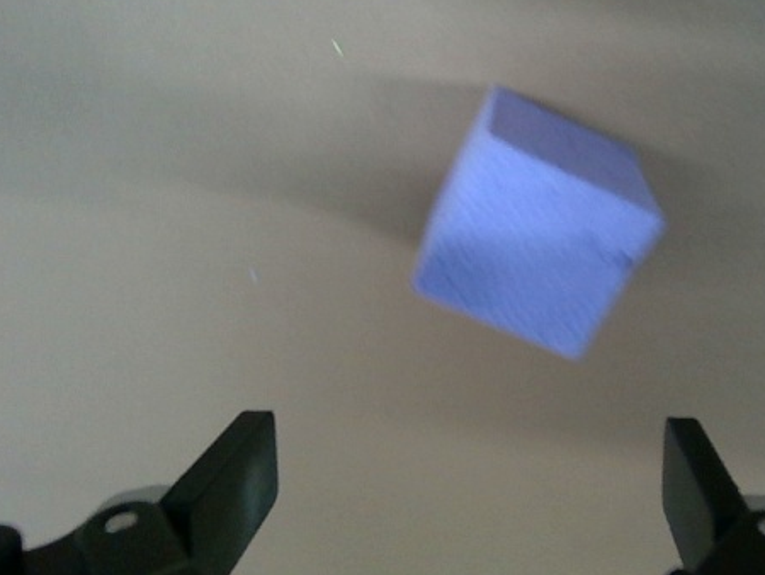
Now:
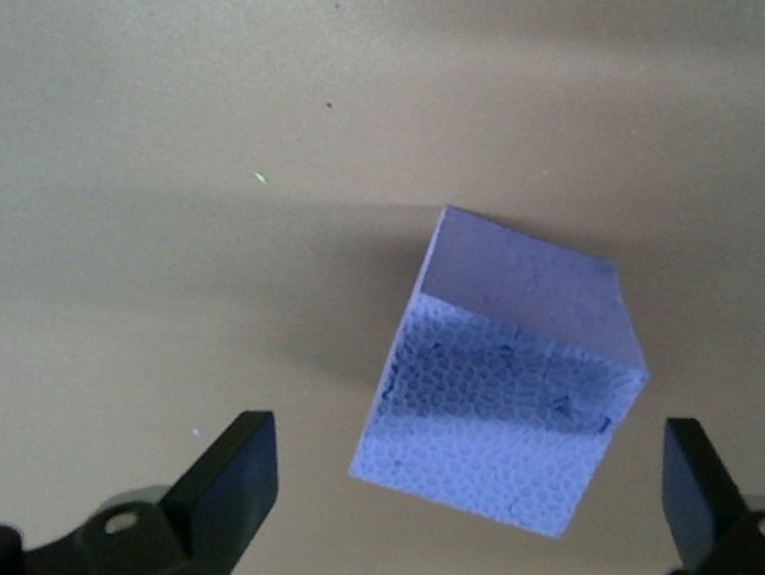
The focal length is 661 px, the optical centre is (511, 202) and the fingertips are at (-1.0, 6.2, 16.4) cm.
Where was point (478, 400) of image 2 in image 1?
[521, 228]
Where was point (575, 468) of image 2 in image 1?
[595, 296]
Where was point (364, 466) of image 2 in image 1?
[422, 282]
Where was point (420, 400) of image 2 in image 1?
[473, 223]
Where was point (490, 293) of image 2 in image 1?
[535, 145]
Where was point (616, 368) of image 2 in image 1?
[637, 212]
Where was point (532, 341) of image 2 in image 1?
[570, 182]
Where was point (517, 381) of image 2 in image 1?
[556, 215]
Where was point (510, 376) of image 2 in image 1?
[550, 210]
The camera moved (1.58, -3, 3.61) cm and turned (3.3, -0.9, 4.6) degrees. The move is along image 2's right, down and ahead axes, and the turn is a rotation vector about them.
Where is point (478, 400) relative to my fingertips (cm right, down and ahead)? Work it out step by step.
In image 1: (521, 228)
Lens distortion: small
Corrected for the turn = (521, 228) rotated by (-3.3, 0.9, -4.6) degrees = (535, 265)
Parallax in y = 265 - 400 = -135 px
Pixels from centre = 265 - 202 = 63 px
Depth = (focal length * move down - pixels from centre * move ahead) / parallax = (661 * (-3) - 63 * 3.61) / (-135) = (-1983 - 227.43) / (-135) = -2210.43 / (-135) = 16.4 cm
Right of the camera = (x - centre x) * depth / focal length = (478 - 511) * 16.4 / 661 = -0.8 cm
Down from the camera = (y - centre y) * depth / focal length = (400 - 202) * 16.4 / 661 = 4.9 cm
Offset = (right, down, depth) - fingertips = (-0.8, 4.9, 16.4) - (-1.0, 6.2, 16.4) = (0.2, -1.3, 0.0) cm
If I closed now, would that point be between the fingertips? maybe
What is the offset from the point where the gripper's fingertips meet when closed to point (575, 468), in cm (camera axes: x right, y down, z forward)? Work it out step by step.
In image 1: (595, 296)
Lens distortion: small
Corrected for the turn = (595, 296) rotated by (-3.3, 0.9, -4.6) degrees = (615, 328)
Parallax in y = 328 - 468 = -140 px
Pixels from centre = 328 - 202 = 126 px
Depth = (focal length * move down - pixels from centre * move ahead) / parallax = (661 * (-3) - 126 * 3.61) / (-140) = (-1983 - 454.86) / (-140) = -2437.86 / (-140) = 17.4 cm
Right of the camera = (x - centre x) * depth / focal length = (575 - 511) * 17.4 / 661 = 1.7 cm
Down from the camera = (y - centre y) * depth / focal length = (468 - 202) * 17.4 / 661 = 7.0 cm
Offset = (right, down, depth) - fingertips = (1.7, 7.0, 17.4) - (-1.0, 6.2, 16.4) = (2.7, 0.8, 1.0) cm
If I closed now, would that point be between the fingertips? maybe
